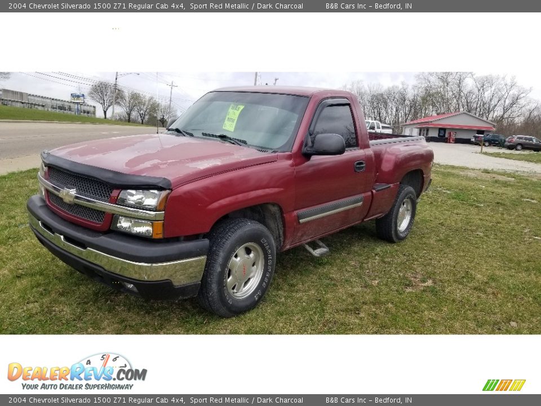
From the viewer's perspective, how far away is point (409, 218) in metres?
5.95

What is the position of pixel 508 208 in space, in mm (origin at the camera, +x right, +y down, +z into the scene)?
(4857, 121, 8391)

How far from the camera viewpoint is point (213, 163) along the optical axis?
9.97ft

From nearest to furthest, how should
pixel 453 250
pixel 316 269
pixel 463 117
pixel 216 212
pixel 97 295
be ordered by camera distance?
pixel 216 212, pixel 97 295, pixel 316 269, pixel 453 250, pixel 463 117

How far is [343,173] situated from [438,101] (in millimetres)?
60443

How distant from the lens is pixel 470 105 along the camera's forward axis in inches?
2542

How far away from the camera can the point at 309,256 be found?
4930 millimetres

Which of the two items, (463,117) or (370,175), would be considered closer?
(370,175)

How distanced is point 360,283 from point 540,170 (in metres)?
18.9

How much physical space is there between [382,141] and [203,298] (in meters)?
3.14

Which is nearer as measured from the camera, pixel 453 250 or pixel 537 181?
pixel 453 250

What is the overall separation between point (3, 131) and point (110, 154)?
18.3m

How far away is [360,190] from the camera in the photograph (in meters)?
4.59

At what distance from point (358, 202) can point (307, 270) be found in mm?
943

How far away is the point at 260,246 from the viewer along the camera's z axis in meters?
3.39

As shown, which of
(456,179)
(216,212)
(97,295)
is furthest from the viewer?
(456,179)

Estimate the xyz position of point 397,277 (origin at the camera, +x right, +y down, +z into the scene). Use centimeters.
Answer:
(139, 81, 451)

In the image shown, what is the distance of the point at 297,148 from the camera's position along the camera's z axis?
3678 millimetres

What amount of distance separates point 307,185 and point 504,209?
20.7 feet

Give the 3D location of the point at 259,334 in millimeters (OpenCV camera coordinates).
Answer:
(-85, 1017, 3180)

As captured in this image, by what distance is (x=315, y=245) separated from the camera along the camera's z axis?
5.27 m

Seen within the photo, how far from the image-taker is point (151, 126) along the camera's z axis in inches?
2110
